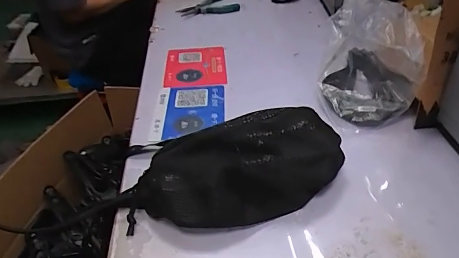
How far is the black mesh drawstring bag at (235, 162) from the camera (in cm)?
46.0
